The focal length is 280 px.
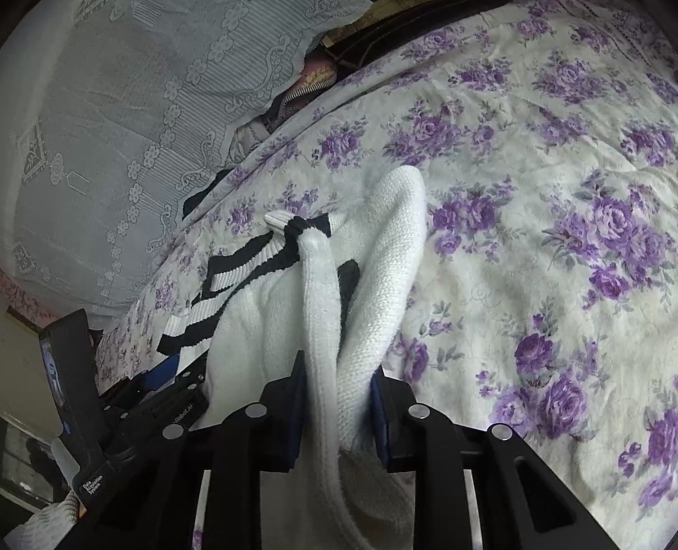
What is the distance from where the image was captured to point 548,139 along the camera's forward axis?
12.0 cm

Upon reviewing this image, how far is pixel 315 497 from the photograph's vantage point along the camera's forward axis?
9.0cm

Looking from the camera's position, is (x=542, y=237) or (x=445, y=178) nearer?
(x=542, y=237)

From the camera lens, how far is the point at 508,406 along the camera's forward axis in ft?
0.266

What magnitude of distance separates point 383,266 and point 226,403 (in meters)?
0.128

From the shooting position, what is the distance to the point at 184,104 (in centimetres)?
38.2

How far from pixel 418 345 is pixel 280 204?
9.00 inches

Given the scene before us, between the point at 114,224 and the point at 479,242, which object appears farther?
the point at 114,224

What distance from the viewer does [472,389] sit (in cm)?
9.4

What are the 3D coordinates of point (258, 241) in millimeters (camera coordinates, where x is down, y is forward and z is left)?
(-36, 281, 85)

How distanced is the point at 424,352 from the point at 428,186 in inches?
4.39

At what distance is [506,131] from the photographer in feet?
0.473

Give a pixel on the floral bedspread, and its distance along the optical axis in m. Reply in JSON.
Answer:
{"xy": [539, 186], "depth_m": 0.114}

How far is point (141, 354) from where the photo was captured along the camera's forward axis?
1.292 feet

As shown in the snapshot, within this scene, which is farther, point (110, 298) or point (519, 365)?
point (110, 298)

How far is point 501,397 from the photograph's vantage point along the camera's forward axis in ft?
0.277

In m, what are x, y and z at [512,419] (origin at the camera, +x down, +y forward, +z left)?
(0.052, 0.077, -0.065)

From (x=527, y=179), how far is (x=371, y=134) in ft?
0.497
